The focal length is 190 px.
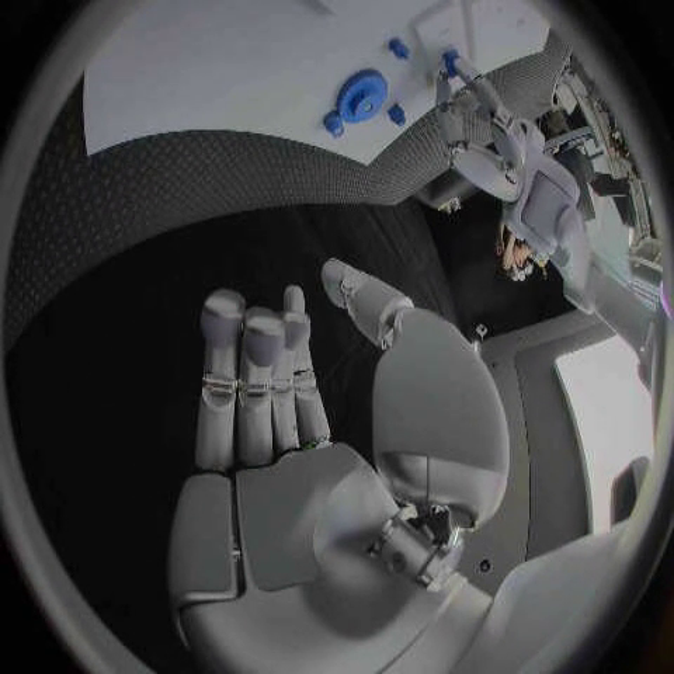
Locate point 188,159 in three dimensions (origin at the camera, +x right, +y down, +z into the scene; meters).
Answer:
(-0.132, -0.131, 0.114)

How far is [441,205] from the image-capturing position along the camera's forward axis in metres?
1.475

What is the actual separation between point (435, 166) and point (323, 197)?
40.6 centimetres

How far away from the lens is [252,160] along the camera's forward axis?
0.170m

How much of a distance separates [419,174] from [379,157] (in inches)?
10.82

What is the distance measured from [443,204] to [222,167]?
76.61 inches

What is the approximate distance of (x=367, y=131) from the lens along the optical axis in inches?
8.33

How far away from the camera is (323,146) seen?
209 mm

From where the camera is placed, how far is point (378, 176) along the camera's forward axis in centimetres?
38.2

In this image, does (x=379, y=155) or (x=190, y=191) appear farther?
(x=379, y=155)

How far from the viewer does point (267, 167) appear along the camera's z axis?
195 mm

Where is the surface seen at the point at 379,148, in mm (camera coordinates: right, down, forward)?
(86, -270, 268)

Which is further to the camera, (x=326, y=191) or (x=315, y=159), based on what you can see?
(x=326, y=191)

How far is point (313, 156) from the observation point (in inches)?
8.77

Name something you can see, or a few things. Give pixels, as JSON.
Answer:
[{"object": "gear", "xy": [358, 96]}]

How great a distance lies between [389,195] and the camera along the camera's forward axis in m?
0.558

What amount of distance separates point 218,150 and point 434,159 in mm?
541

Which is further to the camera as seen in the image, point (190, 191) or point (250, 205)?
point (250, 205)
